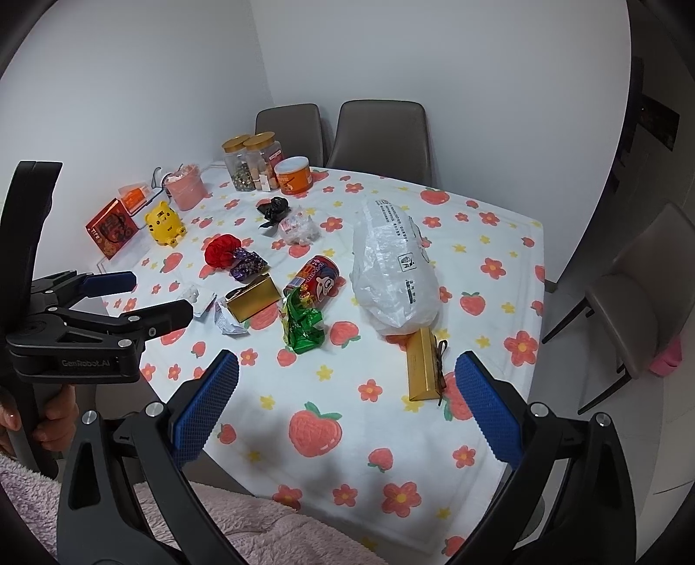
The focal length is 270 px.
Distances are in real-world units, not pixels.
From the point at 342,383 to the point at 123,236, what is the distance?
0.98 metres

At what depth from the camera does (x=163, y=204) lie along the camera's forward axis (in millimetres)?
649

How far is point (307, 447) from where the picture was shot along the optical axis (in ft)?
1.04

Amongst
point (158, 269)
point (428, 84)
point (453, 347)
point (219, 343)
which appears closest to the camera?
point (453, 347)

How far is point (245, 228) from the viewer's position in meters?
0.67

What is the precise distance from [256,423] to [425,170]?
3.509 ft

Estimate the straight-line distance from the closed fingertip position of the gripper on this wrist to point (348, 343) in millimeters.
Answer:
300

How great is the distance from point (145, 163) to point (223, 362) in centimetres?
116.4

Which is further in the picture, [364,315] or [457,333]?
[364,315]

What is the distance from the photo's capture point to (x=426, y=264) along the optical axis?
36.8 centimetres

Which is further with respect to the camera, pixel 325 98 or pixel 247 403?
pixel 325 98

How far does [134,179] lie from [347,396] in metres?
1.12

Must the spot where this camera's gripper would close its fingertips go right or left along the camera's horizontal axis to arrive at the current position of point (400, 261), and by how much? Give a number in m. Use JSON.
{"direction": "right", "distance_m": 0.071}

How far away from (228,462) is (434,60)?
4.298 ft

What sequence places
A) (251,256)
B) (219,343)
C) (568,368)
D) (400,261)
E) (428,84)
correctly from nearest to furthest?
1. (400,261)
2. (219,343)
3. (251,256)
4. (428,84)
5. (568,368)

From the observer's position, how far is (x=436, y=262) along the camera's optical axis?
50.7 cm

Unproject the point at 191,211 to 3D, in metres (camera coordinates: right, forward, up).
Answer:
(-0.537, 0.792, 0.233)

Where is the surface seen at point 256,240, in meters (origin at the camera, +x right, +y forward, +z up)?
(-0.220, 0.623, 0.094)

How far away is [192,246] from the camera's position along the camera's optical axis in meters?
0.66

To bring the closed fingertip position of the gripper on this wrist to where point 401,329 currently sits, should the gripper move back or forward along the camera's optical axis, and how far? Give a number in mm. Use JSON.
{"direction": "forward", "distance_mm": 238}

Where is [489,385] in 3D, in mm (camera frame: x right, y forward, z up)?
(55, 87, -41)

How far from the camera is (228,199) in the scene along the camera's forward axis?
2.588 ft

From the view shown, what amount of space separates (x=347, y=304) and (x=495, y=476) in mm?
375

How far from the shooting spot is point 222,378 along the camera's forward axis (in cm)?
9.7

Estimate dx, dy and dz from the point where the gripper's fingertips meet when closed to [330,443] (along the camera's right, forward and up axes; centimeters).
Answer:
(-2.4, 19.1, -19.2)

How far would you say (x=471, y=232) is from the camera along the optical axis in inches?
21.57
